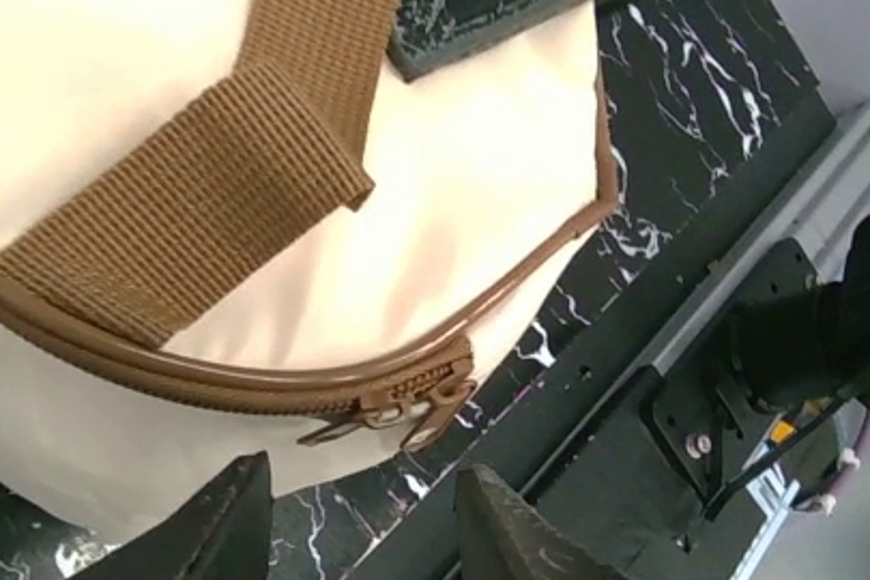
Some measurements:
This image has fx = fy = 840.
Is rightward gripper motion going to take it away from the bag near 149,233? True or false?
true
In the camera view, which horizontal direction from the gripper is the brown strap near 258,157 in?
left
